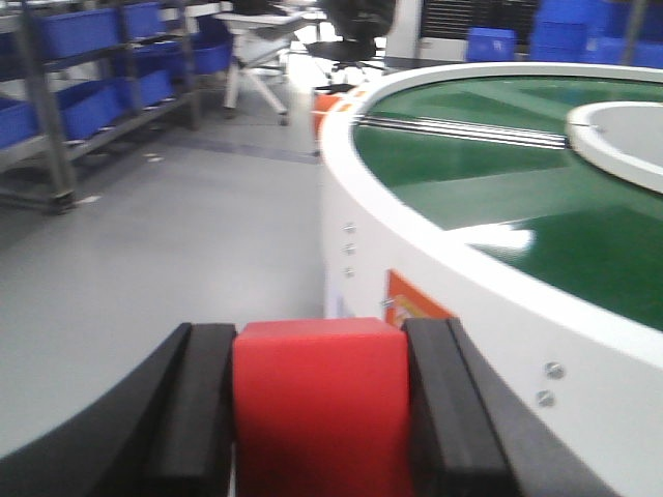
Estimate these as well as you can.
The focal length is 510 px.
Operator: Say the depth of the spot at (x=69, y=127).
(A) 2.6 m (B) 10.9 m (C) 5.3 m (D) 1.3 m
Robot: A
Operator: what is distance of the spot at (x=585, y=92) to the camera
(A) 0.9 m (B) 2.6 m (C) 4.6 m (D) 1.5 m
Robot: D
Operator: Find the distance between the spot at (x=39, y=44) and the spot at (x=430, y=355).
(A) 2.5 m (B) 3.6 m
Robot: A
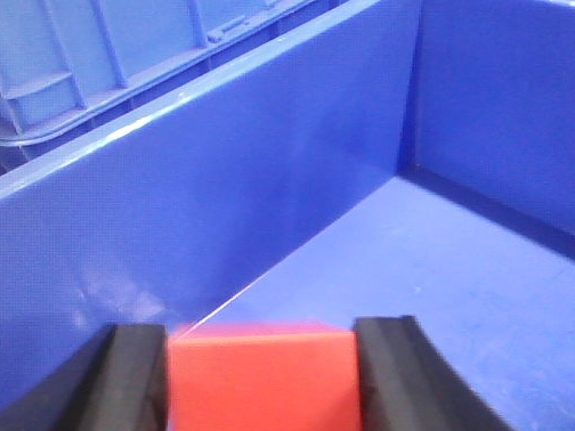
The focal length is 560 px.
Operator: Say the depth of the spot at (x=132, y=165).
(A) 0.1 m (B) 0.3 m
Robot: B
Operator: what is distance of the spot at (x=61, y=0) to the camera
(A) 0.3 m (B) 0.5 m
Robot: A
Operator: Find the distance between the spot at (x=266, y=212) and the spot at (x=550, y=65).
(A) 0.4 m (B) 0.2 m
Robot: B
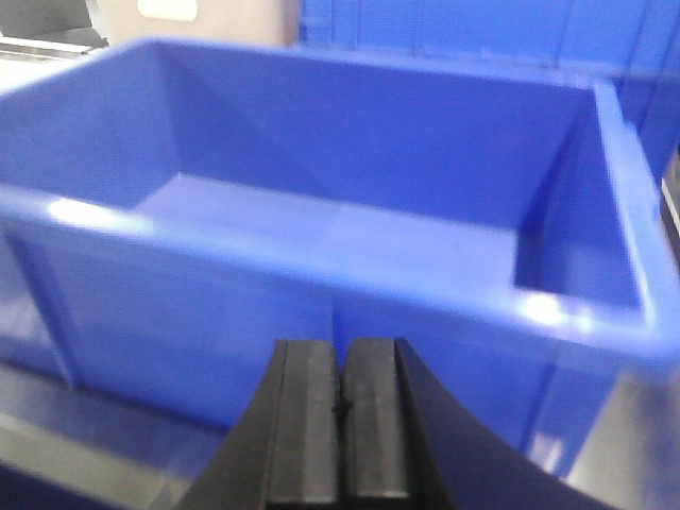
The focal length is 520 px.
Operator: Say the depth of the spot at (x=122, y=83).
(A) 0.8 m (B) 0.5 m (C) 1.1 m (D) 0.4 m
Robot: B
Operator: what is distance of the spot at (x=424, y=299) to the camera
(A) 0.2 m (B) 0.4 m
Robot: A
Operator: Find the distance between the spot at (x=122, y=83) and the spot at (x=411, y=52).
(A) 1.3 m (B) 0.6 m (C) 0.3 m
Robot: C
